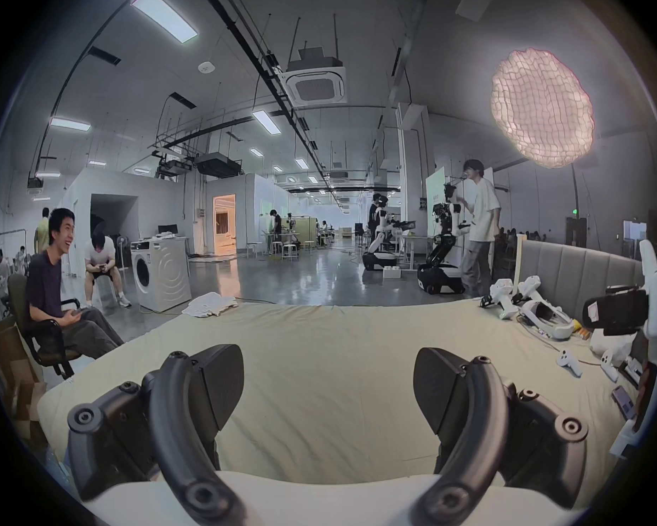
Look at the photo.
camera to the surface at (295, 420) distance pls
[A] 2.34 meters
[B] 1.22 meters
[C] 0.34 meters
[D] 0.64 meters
[C] 0.34 meters

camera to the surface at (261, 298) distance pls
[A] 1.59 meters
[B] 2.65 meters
[B] 2.65 meters

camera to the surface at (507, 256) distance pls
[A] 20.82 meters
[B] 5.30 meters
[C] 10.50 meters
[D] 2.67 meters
[D] 2.67 meters

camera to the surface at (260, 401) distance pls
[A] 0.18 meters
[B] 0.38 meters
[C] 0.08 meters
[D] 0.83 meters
[B] 0.38 meters

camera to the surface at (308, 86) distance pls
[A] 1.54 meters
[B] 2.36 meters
[B] 2.36 meters

